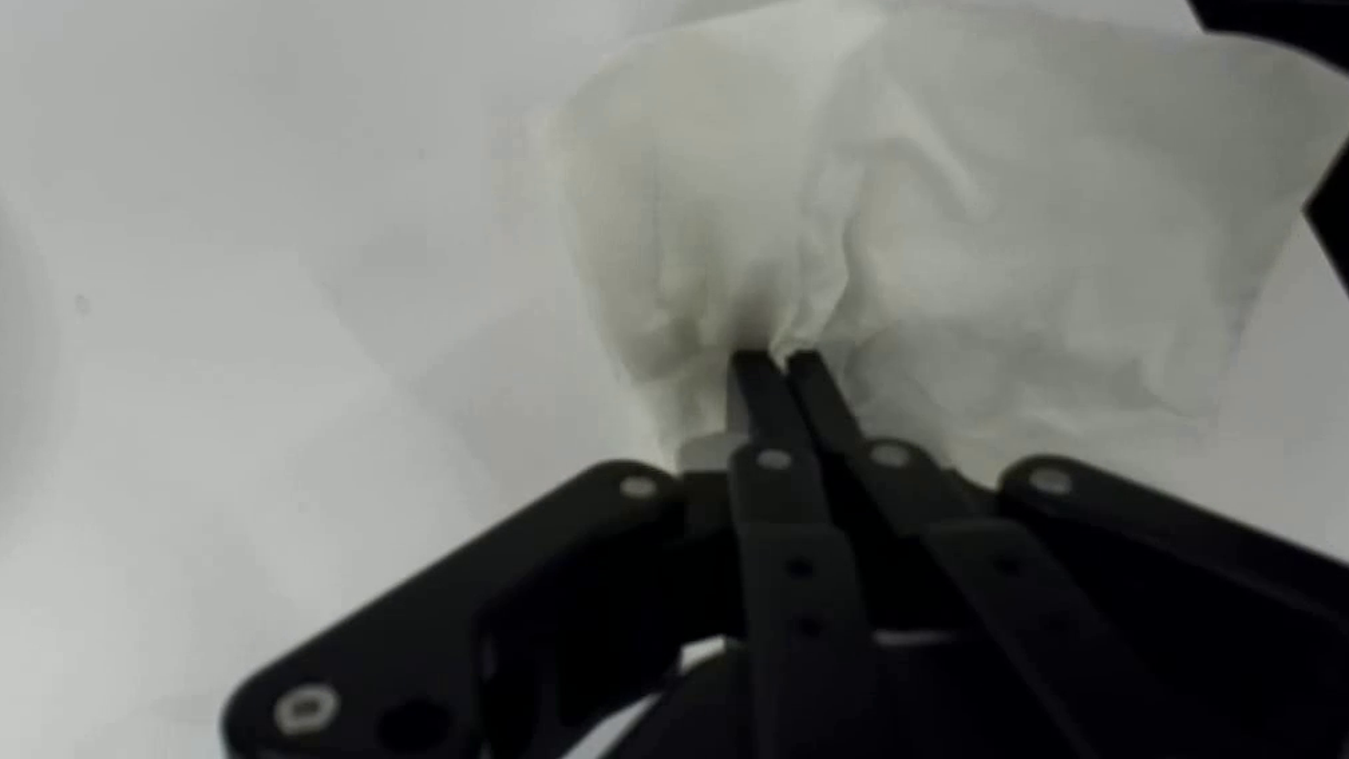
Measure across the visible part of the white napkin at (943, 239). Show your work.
Physical span ≈ 12.6 cm
Edges: (550, 143), (1246, 313)
Span in the image = √((1246 − 550)² + (313 − 143)²) = 716 px
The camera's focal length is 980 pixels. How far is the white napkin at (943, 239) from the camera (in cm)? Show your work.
Distance from the camera = focal length × physical span ÷ span in the image = 980 × 12.6 ÷ 716 = 17.2 cm
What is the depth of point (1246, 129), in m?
0.169
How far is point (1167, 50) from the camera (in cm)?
16.6
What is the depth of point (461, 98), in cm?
19.1
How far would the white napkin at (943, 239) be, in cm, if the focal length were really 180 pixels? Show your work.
Distance from the camera = focal length × physical span ÷ span in the image = 180 × 12.6 ÷ 716 = 3.2 cm
